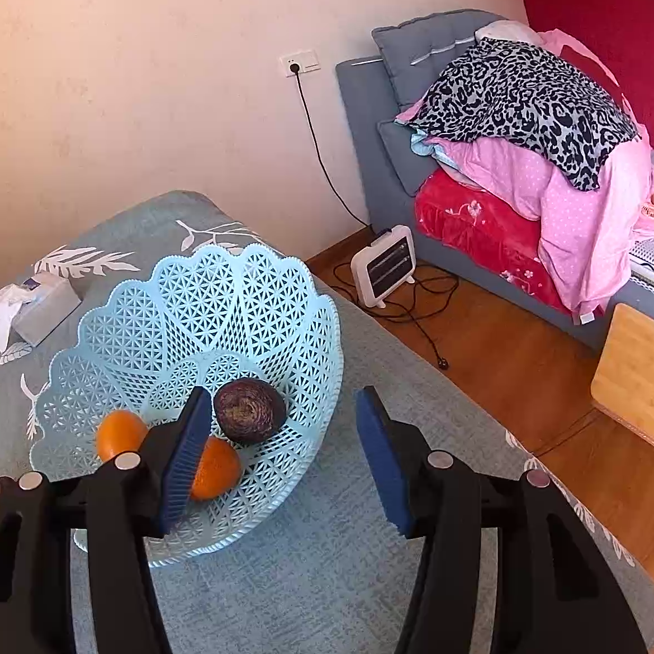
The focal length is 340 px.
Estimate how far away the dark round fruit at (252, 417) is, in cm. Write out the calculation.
Physical span ≈ 3.7 cm
Edges: (239, 378), (260, 441)
Span in pixels = √((260 - 239)² + (441 - 378)²) = 66 px
Distance from the camera = focal length · physical span / span in pixels = 340 · 3.7 / 66 = 19.1 cm
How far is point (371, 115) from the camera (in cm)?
122.3
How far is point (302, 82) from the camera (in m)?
1.141
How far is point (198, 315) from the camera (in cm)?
26.3
